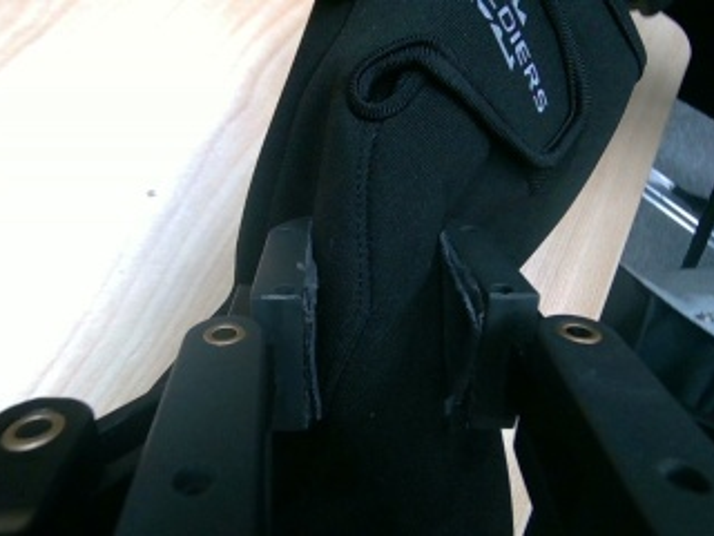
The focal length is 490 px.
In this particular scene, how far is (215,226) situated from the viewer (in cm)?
23.2

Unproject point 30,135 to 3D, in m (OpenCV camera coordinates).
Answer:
(-0.155, -0.063, 0.222)

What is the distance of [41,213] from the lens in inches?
8.35

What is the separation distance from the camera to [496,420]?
8.3cm

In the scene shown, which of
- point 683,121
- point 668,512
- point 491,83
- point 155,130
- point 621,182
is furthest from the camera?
point 683,121

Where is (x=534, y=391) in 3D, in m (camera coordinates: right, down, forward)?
(0.026, 0.018, 0.073)

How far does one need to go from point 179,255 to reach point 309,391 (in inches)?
6.22

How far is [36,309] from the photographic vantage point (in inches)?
7.85

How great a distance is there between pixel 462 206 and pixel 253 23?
23.3 centimetres

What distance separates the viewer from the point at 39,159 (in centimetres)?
21.9

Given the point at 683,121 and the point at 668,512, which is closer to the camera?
the point at 668,512

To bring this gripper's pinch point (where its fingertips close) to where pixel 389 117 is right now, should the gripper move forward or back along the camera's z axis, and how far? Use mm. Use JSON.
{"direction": "back", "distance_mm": 21}

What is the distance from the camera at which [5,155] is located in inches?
8.50

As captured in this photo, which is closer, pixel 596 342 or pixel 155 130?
pixel 596 342

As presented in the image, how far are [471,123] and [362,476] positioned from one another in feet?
0.23

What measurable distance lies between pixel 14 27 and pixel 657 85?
0.40 meters

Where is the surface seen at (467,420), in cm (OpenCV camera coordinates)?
(1.9, 2.7, 8.6)

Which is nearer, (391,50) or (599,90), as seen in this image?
(391,50)

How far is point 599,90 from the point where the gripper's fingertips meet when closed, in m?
0.06

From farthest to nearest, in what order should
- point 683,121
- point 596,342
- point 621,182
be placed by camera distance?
point 683,121 > point 621,182 > point 596,342

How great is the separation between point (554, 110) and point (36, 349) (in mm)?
208

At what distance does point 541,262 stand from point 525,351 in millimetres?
212

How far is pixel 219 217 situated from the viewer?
0.23 metres

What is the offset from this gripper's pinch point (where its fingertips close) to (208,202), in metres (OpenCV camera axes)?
(-0.074, -0.028, 0.127)

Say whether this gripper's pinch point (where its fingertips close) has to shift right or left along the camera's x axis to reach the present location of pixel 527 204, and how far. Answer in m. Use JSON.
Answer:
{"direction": "right", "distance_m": 0.036}

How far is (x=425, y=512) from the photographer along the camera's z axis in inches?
3.71

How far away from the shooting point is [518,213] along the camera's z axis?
0.351 feet
